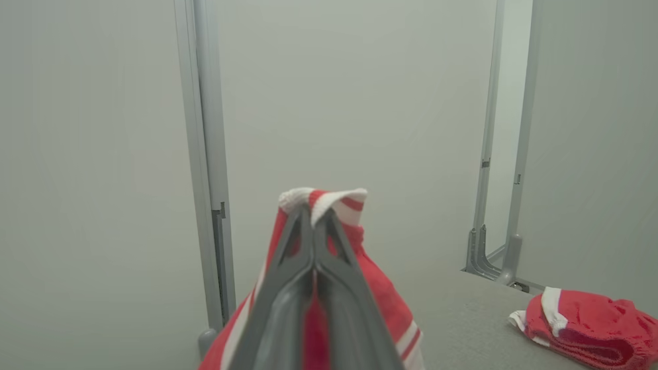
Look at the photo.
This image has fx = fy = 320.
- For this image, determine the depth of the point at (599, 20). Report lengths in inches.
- 34 inches
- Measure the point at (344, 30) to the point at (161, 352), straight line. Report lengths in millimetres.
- 784 millimetres
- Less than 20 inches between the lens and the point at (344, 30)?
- no
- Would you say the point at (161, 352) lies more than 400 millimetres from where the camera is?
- yes
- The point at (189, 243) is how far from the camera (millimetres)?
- 611 millimetres
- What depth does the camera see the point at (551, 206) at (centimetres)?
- 103 centimetres
